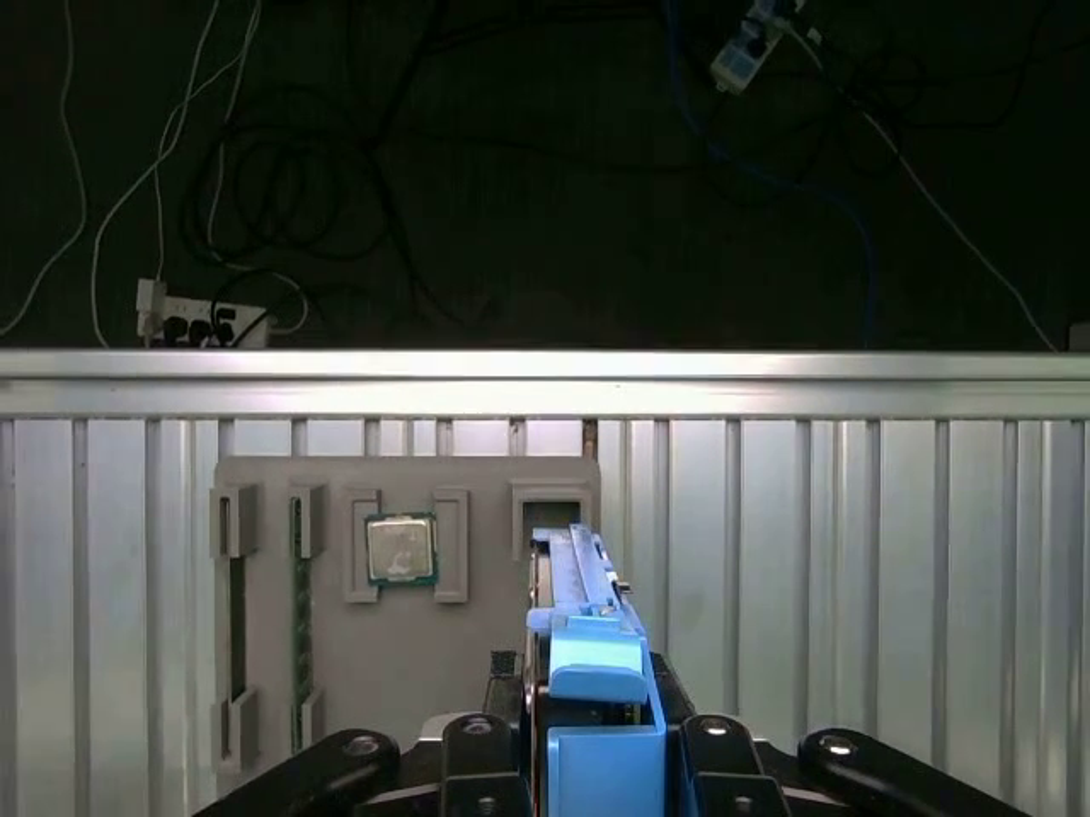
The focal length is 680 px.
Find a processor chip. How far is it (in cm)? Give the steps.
Position in the image: (401, 548)
Edges: (366, 550), (435, 548)
Apparent size = √((435 - 366)² + (550 - 548)²) = 69 px
Actual size ≈ 3.6 cm
Depth = focal length · actual size / apparent size = 680 · 3.6 / 69 = 35.5 cm
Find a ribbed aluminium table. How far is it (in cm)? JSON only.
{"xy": [852, 562], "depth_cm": 37.6}
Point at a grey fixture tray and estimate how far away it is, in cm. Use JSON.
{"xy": [409, 681], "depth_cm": 36.2}
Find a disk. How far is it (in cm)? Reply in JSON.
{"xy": [590, 656], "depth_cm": 13.0}
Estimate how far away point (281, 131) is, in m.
1.188
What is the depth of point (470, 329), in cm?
119.4
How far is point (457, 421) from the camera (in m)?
0.370
